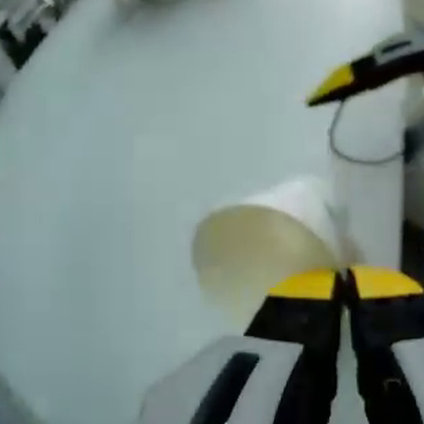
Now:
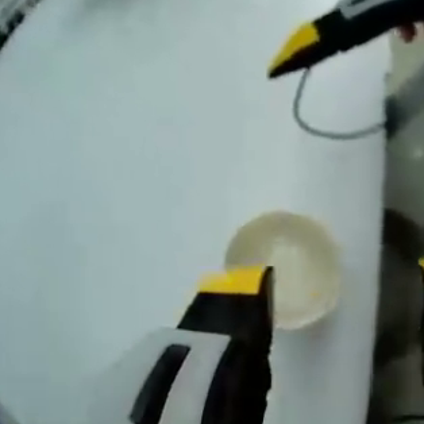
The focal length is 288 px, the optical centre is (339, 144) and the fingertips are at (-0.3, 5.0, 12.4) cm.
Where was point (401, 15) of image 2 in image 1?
out of view
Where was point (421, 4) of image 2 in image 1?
out of view
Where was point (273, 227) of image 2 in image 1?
[305, 236]
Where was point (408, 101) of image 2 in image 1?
[423, 130]
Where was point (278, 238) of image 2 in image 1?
[310, 246]
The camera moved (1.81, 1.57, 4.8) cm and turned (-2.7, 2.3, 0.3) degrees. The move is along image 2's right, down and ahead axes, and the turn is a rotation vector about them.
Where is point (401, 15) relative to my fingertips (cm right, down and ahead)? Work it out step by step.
In image 1: out of view, so can't triangulate
Depth ≈ 18.7 cm
Right of the camera ≈ 4.5 cm
Down from the camera ≈ -9.2 cm
From the fingertips = (right, down, depth) - fingertips = (4.5, -9.2, 18.7) - (-0.3, 5.0, 12.4) = (4.8, -14.2, 6.3) cm
Would closing now pinch that exact spot? no
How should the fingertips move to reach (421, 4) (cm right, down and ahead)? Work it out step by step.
In image 1: out of view, so can't triangulate
Depth ≈ 18.2 cm
Right of the camera ≈ 5.9 cm
Down from the camera ≈ -10.0 cm
From the fingertips = (right, down, depth) - fingertips = (5.9, -10.0, 18.2) - (-0.3, 5.0, 12.4) = (6.2, -15.0, 5.8) cm
Would closing now pinch that exact spot? no
